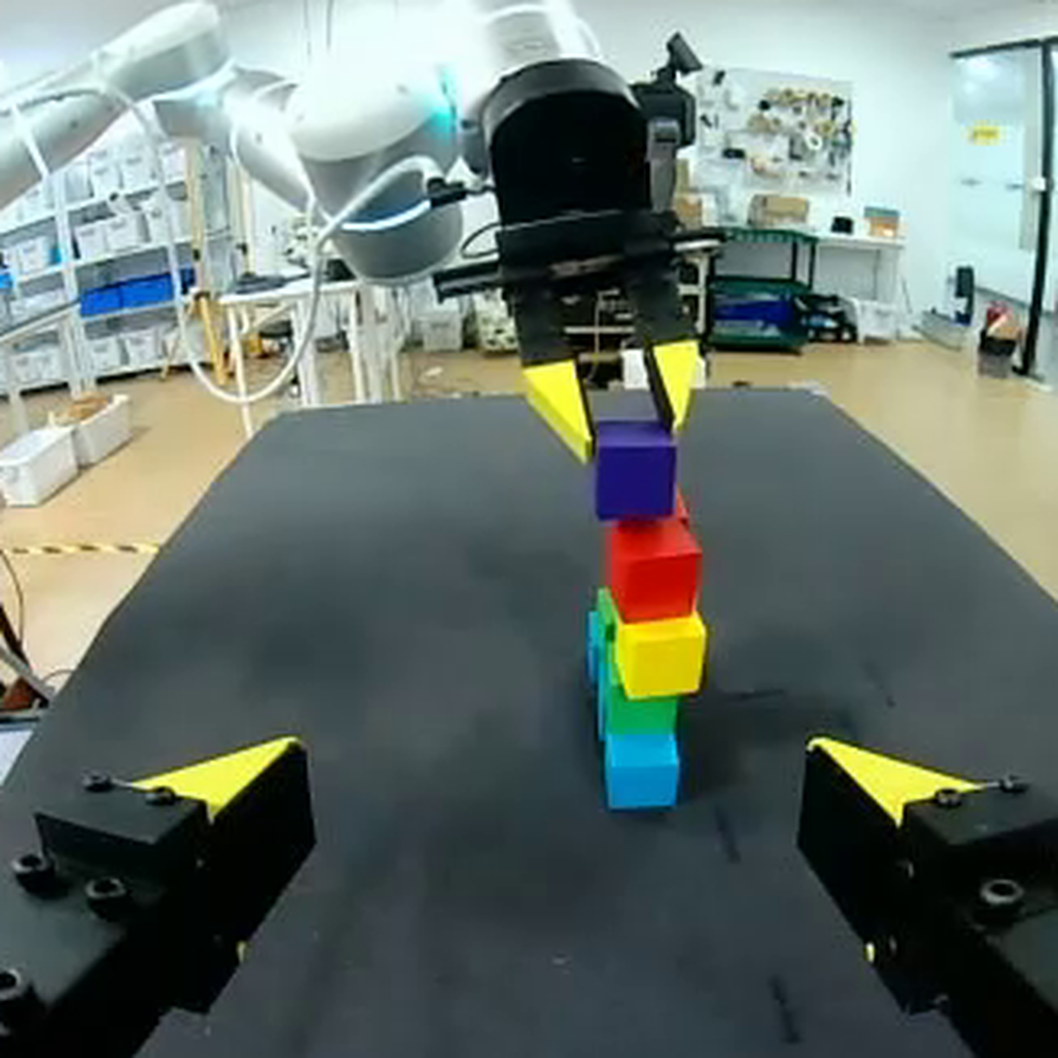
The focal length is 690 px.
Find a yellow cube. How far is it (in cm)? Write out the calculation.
Pixel: (658, 648)
Edge pixels: (615, 664), (702, 651)
Apparent size = √((702 − 615)² + (664 − 651)²) = 88 px
True size ≈ 3.4 cm
Distance = focal length × true size ÷ apparent size = 690 × 3.4 ÷ 88 = 26.7 cm
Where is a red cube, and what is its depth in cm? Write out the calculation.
Pixel: (658, 558)
Edge pixels: (652, 522), (657, 619)
Apparent size = √((657 − 652)² + (619 − 522)²) = 97 px
True size ≈ 3.8 cm
Distance = focal length × true size ÷ apparent size = 690 × 3.8 ÷ 97 = 27.0 cm
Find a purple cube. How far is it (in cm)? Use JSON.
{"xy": [635, 451], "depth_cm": 25.1}
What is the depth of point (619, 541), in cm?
26.5
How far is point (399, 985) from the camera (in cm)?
20.3
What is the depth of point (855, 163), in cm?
409.4
